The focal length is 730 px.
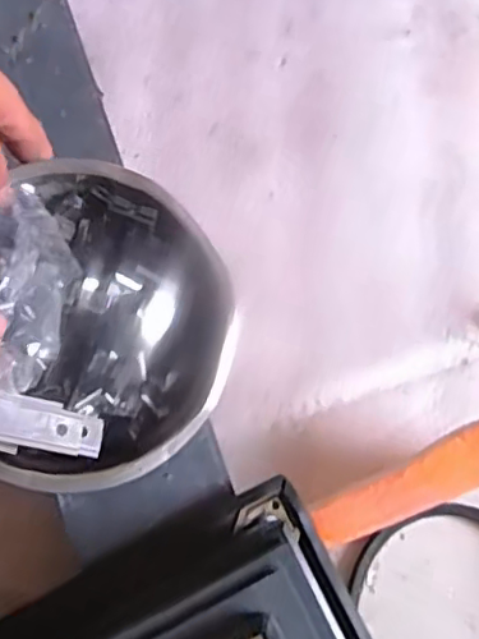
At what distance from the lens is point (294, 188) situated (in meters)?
0.550

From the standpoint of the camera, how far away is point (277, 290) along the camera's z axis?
0.545 m

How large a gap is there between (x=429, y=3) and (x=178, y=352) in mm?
369

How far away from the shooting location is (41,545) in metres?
0.489

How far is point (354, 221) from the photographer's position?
21.68 inches

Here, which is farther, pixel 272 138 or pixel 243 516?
pixel 272 138

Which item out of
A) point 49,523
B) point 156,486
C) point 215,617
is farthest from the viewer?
point 49,523

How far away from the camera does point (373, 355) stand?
542 millimetres

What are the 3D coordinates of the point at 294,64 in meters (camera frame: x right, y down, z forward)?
(0.042, -0.199, 0.556)

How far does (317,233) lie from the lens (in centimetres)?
55.0

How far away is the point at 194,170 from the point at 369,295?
157mm

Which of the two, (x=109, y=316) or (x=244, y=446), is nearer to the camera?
(x=109, y=316)

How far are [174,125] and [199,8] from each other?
0.112 metres

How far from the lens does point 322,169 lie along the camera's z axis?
0.549 meters

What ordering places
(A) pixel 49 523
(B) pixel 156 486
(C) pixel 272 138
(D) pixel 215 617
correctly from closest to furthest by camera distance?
(D) pixel 215 617, (B) pixel 156 486, (A) pixel 49 523, (C) pixel 272 138

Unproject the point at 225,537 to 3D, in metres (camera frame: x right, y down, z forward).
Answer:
(-0.010, 0.121, 0.439)

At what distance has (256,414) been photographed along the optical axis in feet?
1.725

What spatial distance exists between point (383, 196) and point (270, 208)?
85mm

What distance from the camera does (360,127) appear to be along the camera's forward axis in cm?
55.2

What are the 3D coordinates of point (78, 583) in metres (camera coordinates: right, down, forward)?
(-0.092, 0.145, 0.424)

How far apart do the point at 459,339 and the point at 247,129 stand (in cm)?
21.4
